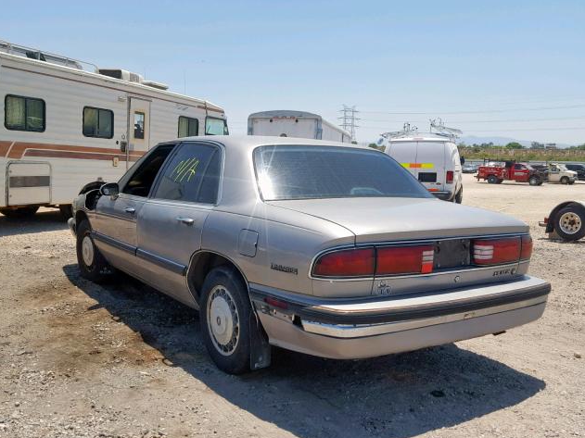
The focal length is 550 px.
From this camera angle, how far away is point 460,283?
11.0 ft

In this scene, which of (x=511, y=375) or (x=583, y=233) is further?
(x=583, y=233)

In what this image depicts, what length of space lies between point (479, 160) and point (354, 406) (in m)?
71.0

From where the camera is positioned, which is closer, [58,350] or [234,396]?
[234,396]

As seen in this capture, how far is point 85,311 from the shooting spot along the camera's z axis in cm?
499

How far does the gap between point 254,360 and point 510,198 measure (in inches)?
873

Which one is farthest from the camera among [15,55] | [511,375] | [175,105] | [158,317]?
[175,105]

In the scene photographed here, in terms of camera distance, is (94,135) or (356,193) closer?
(356,193)

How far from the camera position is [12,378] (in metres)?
3.54

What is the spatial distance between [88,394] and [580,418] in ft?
9.68

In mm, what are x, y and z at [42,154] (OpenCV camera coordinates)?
(-4364, -1131, 9593)

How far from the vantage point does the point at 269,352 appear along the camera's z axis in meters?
3.48

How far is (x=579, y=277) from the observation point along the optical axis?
726 cm

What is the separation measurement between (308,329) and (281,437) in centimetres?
58

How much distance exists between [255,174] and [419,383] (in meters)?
1.77

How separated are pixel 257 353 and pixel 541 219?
13.4 m

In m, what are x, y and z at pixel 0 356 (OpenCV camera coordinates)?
(-2.08, 0.98, 3.91)

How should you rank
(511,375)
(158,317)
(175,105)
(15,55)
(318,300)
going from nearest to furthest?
(318,300) < (511,375) < (158,317) < (15,55) < (175,105)

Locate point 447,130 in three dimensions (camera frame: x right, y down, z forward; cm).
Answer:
(1184, -681, 4212)

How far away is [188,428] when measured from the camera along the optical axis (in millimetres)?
2973

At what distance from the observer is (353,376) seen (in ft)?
12.2

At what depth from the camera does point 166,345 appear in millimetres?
4200

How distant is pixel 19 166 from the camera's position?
915 centimetres
